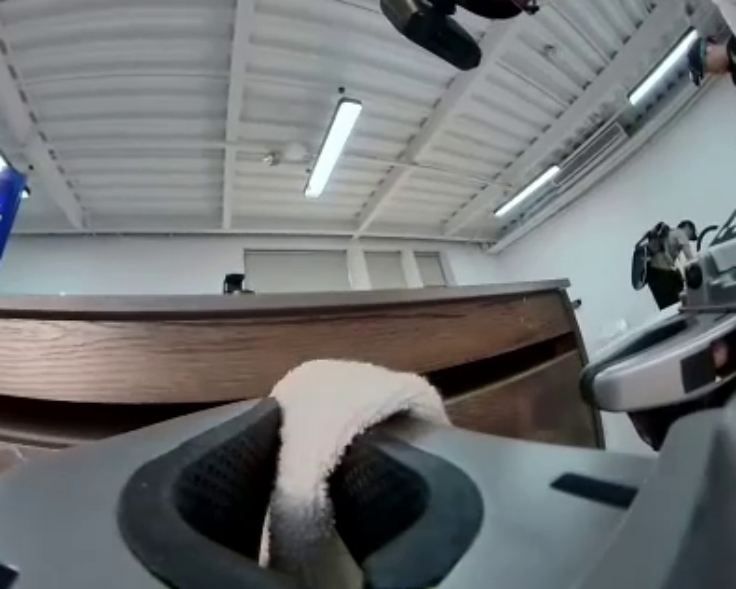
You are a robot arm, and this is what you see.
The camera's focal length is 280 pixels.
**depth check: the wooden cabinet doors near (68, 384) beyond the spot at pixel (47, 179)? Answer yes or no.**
No

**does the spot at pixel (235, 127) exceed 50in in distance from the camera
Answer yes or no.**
Yes

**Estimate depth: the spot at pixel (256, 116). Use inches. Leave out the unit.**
82.5

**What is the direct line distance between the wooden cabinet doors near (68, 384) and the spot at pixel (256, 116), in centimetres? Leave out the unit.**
272.3

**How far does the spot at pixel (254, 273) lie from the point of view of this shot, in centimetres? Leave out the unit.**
364.7

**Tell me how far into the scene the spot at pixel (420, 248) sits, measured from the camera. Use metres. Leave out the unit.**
5.063

